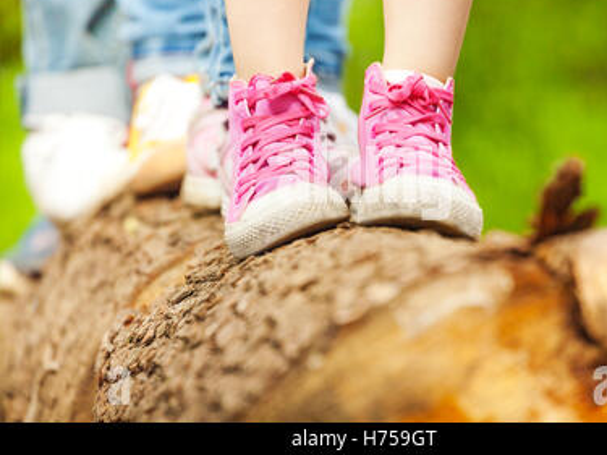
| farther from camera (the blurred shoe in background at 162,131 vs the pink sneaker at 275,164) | the blurred shoe in background |
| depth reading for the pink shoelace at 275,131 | 0.79 m |
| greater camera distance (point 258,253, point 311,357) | point 258,253 |
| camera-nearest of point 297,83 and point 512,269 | point 512,269 |
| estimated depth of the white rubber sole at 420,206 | 0.73 m |
